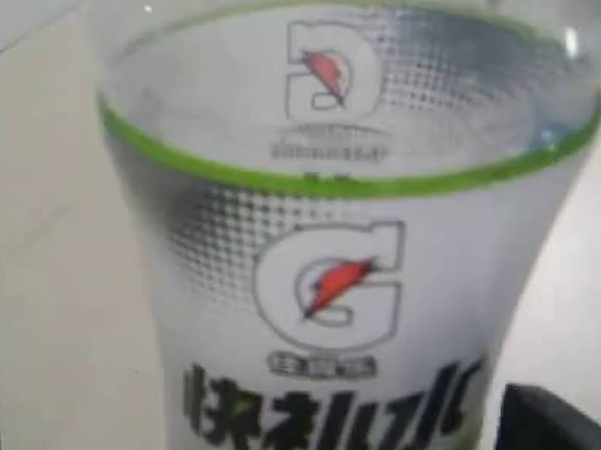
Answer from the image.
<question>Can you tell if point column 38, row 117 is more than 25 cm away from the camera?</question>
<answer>yes</answer>
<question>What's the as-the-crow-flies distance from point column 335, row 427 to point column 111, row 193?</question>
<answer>25.2 cm</answer>
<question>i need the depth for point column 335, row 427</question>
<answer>10.5 cm</answer>
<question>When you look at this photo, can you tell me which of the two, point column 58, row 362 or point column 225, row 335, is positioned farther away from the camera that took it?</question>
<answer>point column 58, row 362</answer>
